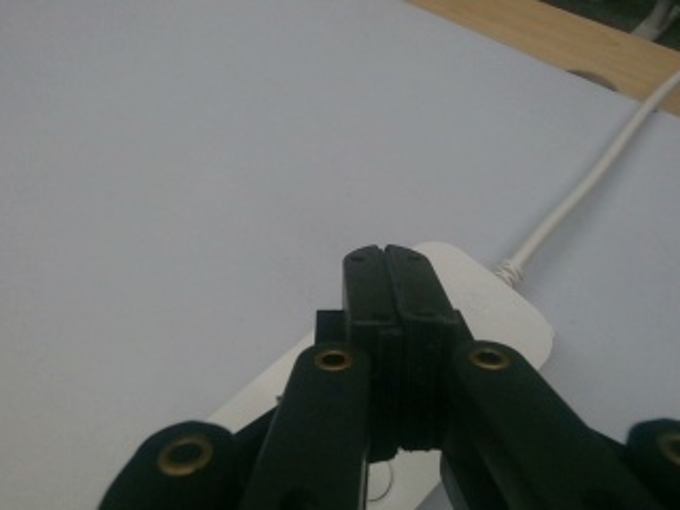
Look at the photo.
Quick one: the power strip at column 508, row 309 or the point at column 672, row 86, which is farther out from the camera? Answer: The point at column 672, row 86
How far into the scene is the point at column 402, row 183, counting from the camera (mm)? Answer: 254 mm
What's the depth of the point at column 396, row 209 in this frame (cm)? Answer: 24.5 cm
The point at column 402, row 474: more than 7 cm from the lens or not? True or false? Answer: True
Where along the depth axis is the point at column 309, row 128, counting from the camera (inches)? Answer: 11.0 in
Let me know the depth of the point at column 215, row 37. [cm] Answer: 33.4 cm
